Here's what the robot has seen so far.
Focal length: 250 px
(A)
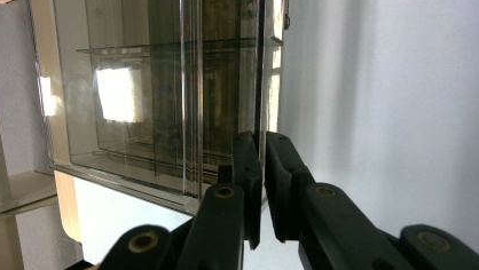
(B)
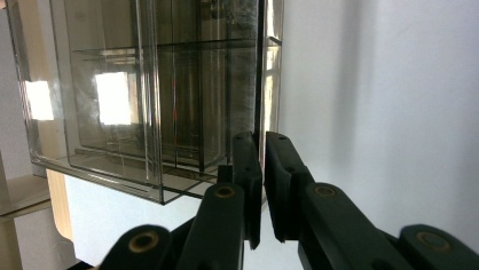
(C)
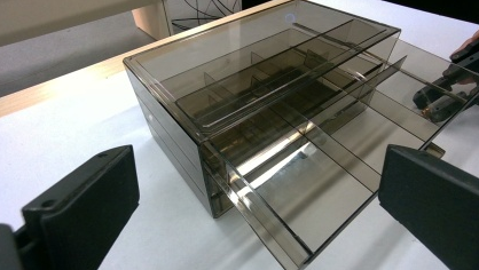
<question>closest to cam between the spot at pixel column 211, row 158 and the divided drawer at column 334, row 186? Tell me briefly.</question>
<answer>The spot at pixel column 211, row 158.</answer>
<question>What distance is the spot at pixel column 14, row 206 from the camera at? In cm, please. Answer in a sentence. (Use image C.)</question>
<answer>I'd estimate 23.4 centimeters.</answer>
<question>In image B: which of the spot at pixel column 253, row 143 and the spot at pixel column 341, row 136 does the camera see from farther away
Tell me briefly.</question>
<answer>the spot at pixel column 341, row 136</answer>
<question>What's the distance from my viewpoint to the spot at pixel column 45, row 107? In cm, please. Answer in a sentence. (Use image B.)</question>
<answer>That's 18.3 centimeters.</answer>
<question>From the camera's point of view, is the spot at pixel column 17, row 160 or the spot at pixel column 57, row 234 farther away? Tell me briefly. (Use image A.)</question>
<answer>the spot at pixel column 17, row 160</answer>
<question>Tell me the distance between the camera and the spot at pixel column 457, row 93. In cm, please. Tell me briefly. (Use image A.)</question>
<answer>14.5 centimeters or so.</answer>
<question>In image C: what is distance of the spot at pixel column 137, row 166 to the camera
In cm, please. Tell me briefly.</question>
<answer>26.6 centimeters.</answer>
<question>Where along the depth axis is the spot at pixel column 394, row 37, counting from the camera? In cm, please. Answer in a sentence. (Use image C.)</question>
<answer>It's 24.3 centimeters away.</answer>
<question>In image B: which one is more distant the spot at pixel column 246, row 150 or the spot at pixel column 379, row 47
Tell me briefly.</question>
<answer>Probably the spot at pixel column 379, row 47.</answer>
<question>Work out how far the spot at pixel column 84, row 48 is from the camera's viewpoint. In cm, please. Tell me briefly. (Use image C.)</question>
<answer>Depth: 189.6 centimeters.</answer>
